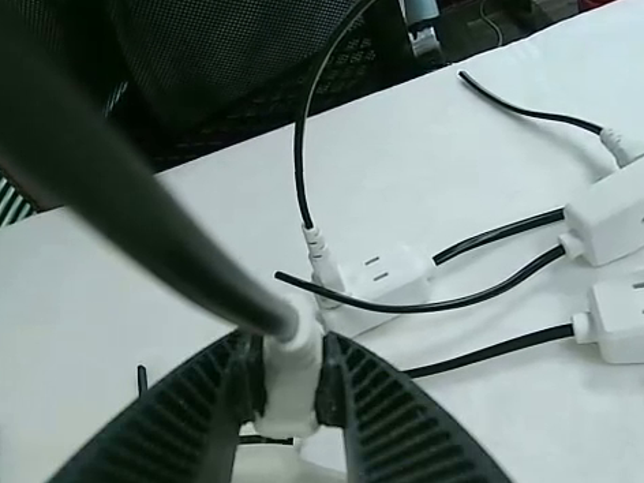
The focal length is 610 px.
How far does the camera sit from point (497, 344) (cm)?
Roughly 25.1 cm from the viewpoint.

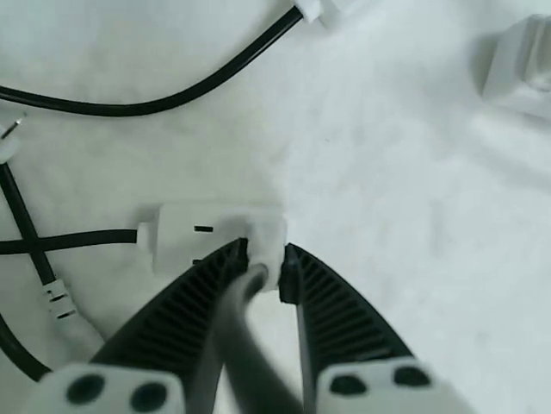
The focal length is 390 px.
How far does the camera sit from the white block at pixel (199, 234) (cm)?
Roughly 14.9 cm from the viewpoint.

